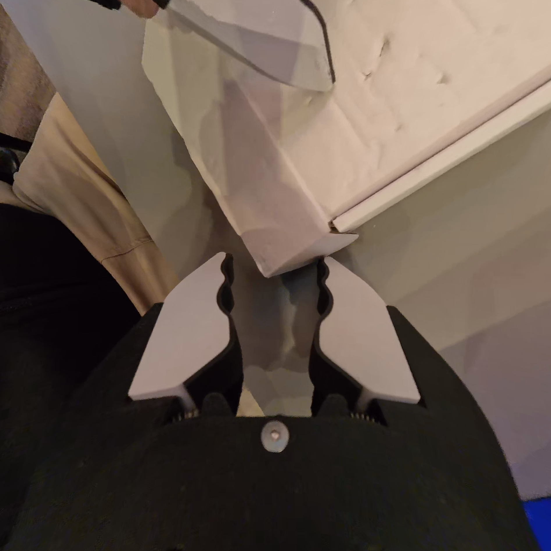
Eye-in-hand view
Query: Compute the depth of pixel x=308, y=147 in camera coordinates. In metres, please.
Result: 0.095 metres
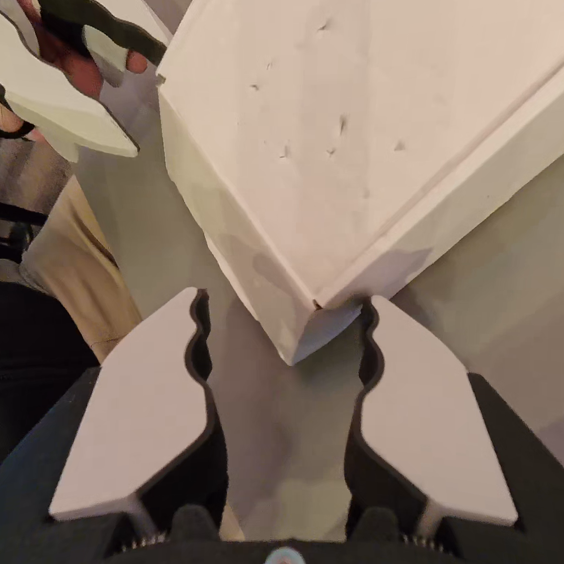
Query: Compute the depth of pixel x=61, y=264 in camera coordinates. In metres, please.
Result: 0.354 metres
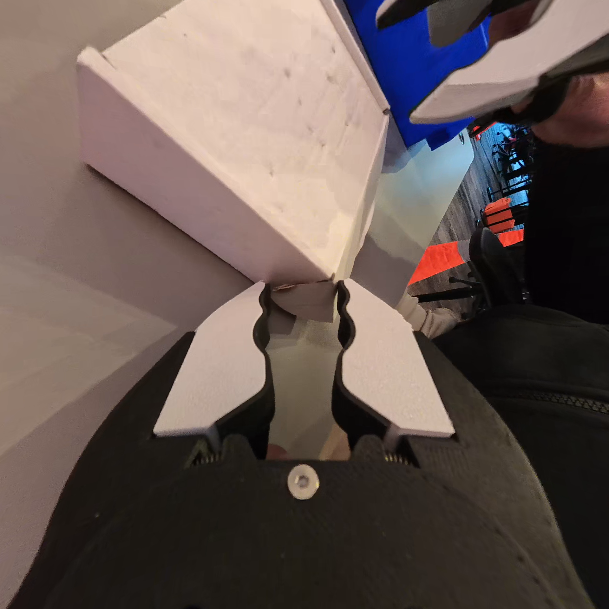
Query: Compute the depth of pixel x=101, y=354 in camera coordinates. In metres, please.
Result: 0.103 metres
